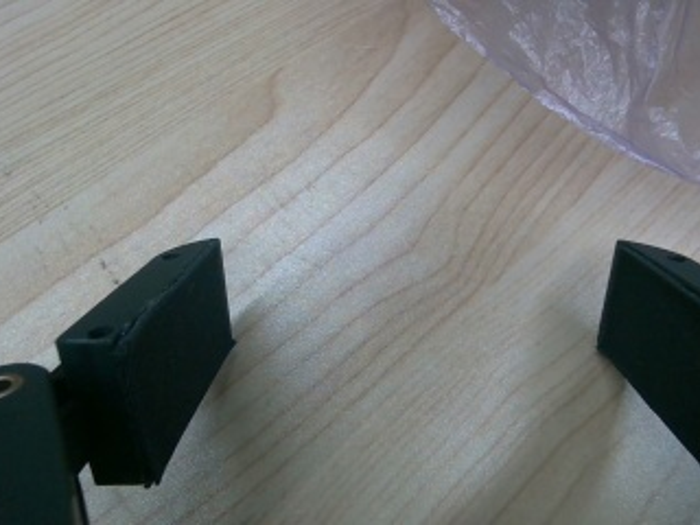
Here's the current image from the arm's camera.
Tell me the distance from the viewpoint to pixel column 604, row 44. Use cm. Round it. 14
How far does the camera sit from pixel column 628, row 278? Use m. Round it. 0.08
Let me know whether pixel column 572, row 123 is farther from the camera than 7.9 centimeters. yes
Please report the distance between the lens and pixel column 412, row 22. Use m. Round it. 0.15
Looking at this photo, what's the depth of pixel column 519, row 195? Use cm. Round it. 12
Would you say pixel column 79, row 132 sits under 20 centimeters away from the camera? yes
